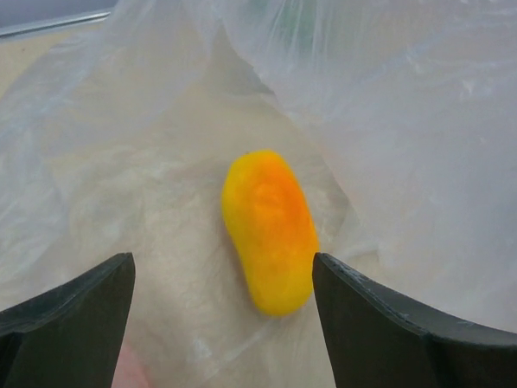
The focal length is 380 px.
### Nudging the bag at pixel (417, 115) so it sits further from the image's vertical centre line means moving it which way, right or left?
Right

### In a selfie-style mirrored version of this photo, is the bag at pixel (417, 115) on the left side?
Yes

